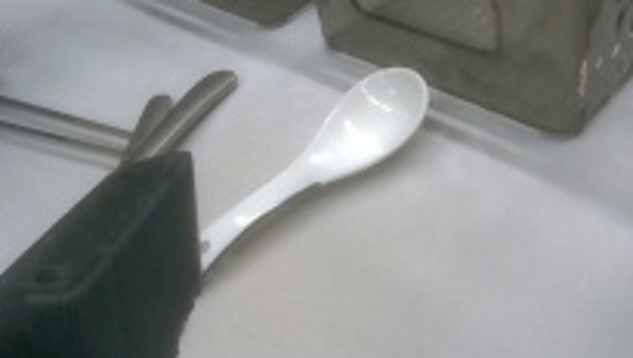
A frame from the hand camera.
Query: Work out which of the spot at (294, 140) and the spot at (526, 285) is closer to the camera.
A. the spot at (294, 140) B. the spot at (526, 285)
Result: B. the spot at (526, 285)
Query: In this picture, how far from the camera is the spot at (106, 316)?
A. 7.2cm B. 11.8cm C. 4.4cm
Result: A. 7.2cm
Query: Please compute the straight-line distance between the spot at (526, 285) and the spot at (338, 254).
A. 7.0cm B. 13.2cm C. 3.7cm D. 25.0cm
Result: A. 7.0cm
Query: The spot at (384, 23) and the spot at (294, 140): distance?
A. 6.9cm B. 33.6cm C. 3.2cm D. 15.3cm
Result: A. 6.9cm
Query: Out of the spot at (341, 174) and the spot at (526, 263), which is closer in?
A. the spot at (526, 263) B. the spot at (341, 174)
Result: A. the spot at (526, 263)
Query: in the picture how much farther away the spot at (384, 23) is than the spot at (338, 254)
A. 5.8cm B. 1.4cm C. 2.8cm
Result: A. 5.8cm
